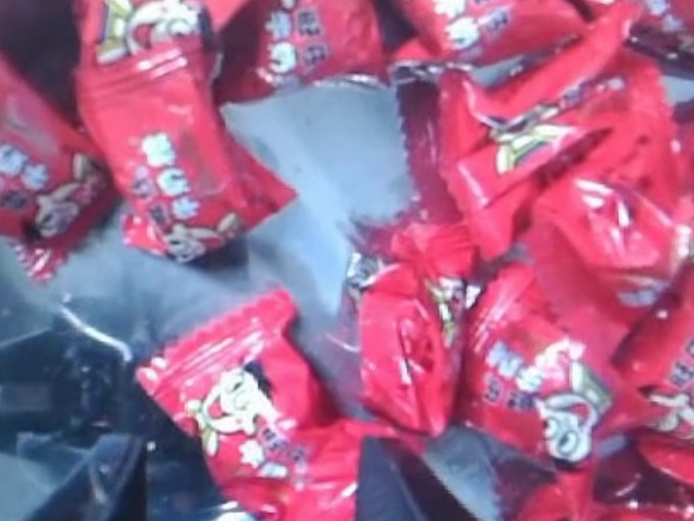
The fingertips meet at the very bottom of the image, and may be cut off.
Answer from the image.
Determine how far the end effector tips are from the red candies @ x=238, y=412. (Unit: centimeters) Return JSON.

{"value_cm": 1.9}

